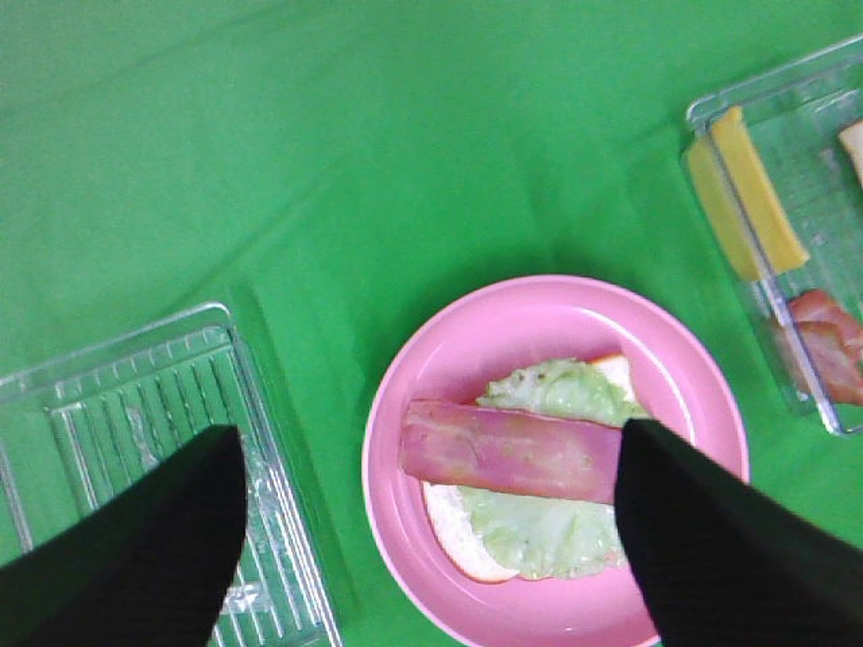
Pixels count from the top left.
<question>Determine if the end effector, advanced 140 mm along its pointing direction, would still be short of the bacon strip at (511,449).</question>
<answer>Yes</answer>
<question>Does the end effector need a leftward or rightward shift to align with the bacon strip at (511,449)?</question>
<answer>right</answer>
